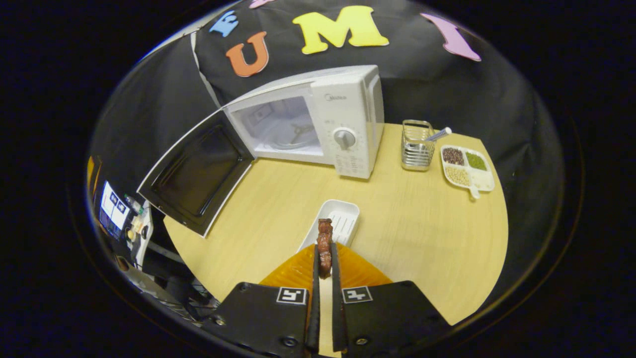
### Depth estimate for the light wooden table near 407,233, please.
25 cm

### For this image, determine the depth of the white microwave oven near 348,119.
24 cm

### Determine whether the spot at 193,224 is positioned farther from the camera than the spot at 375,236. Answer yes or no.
yes

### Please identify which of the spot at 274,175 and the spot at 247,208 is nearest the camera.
the spot at 247,208

